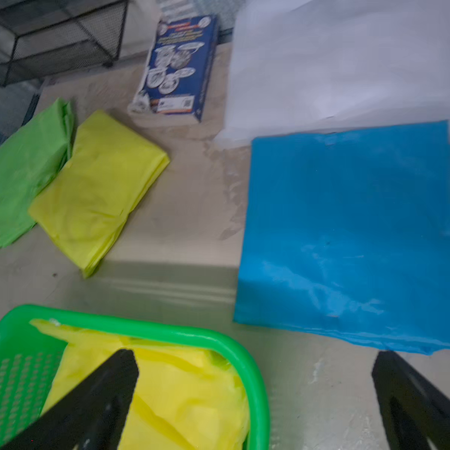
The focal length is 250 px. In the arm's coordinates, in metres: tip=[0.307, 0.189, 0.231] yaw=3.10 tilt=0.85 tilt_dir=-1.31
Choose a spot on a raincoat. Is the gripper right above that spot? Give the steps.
Raincoat: at (179, 389)
Going straight down, the gripper lands at: (316, 336)
Error right in the picture ≈ -0.147 m
Error up in the picture ≈ -0.053 m
Picture right, in the arm's axes = (cos(yaw), sin(yaw)) = (cos(3.10), sin(3.10)) = (-0.999, 0.042)
Picture up, in the arm's axes = (-sin(yaw), cos(yaw)) = (-0.042, -0.999)
Move = error right × picture right + error up × picture up = -0.147 × (-0.999, 0.042) + (-0.053) × (-0.042, -0.999) = (0.149, 0.047) m
Goal = tip + move = (0.307, 0.189) + (0.149, 0.047) = (0.456, 0.236) m
Distance to move = √(0.149² + 0.047²) = 0.156 m
Lined up (within 0.02 m)? 0.156 ≥ 0.02, so no
